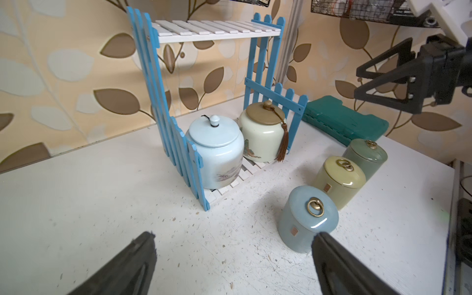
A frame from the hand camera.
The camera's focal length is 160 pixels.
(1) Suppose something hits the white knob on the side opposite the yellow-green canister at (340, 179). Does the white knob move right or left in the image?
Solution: right
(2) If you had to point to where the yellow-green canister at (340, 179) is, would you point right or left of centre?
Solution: right
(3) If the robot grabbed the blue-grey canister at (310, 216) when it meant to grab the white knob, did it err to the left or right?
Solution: right
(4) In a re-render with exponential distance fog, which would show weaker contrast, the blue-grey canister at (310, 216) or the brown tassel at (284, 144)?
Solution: the brown tassel
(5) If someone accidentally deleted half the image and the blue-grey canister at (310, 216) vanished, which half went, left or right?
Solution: right
